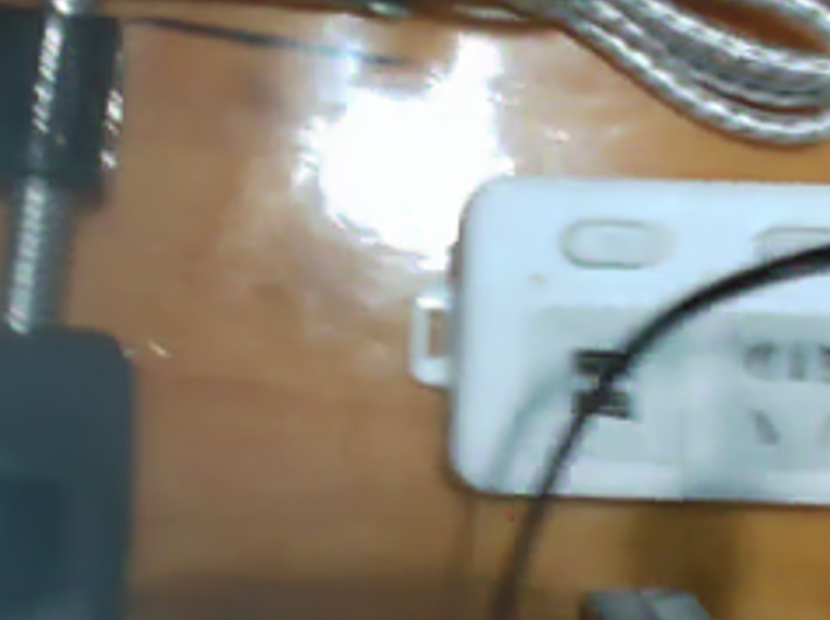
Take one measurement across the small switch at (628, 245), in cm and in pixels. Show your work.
Physical size ≈ 2.3 cm
Opposite edges: (562, 245), (667, 245)
Size in the image = 667 − 562 = 105 px
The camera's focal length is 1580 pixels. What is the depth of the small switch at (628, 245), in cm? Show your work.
Depth = focal length × physical size / size in the image = 1580 × 2.3 / 105 = 34.6 cm
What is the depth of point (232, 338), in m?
0.37
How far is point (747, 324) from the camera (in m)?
0.34
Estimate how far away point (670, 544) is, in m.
0.37
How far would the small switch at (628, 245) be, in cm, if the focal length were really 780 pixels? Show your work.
Depth = focal length × physical size / size in the image = 780 × 2.3 / 105 = 17.1 cm
